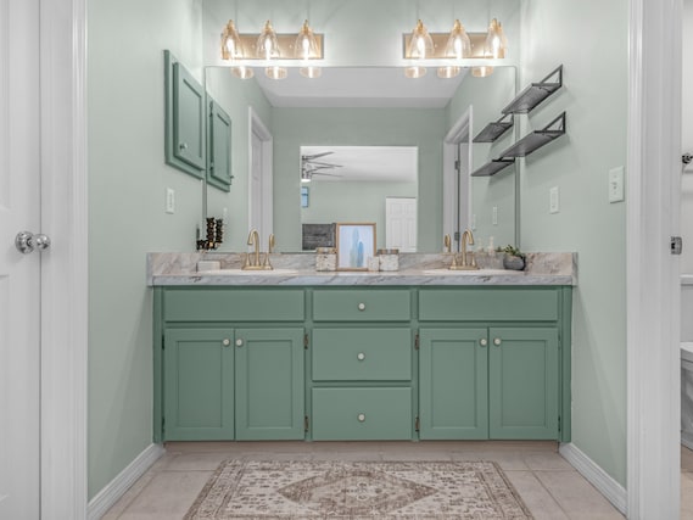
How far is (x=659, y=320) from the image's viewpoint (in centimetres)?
149

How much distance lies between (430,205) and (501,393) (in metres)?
1.06

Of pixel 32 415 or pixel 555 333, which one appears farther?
pixel 555 333

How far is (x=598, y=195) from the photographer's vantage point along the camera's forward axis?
1.77 m

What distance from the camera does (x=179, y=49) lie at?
2.28 metres

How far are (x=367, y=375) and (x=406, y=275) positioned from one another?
18.0 inches

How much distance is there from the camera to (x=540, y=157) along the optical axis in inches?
90.6

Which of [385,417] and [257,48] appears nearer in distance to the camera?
[385,417]

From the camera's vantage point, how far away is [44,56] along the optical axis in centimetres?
149

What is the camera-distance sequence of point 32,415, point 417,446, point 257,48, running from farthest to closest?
point 257,48 → point 417,446 → point 32,415

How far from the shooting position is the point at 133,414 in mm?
1860

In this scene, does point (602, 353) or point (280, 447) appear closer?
point (602, 353)

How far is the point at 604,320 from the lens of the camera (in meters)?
1.75

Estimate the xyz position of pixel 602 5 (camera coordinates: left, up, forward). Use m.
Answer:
(-0.96, 0.96, 1.76)

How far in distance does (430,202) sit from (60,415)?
190cm

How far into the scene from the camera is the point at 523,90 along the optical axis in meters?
2.26

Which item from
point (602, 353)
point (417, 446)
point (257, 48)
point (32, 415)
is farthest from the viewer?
point (257, 48)

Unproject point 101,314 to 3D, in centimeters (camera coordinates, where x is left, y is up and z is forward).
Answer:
(84, -19, 165)

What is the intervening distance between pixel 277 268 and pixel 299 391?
784 mm

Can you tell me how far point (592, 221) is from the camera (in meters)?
1.83

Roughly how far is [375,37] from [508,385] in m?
1.93

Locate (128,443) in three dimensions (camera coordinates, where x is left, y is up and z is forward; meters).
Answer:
(0.83, -0.70, 1.82)

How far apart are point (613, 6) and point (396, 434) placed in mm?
1848
